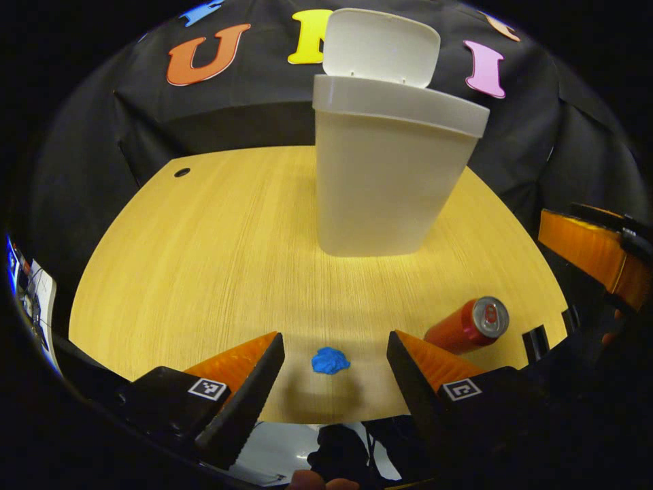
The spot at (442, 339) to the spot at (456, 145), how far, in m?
0.208

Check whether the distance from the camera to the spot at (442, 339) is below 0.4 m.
Yes.

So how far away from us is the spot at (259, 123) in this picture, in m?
0.488

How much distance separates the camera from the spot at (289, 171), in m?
0.454

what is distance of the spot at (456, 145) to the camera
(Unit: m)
0.155

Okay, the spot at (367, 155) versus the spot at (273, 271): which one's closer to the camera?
spot at (367, 155)

